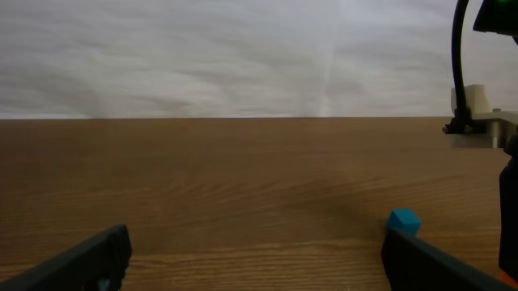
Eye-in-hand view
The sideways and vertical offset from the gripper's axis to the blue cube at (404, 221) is 17.6 cm to the right and 15.5 cm down.
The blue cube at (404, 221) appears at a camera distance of 32.4 cm.
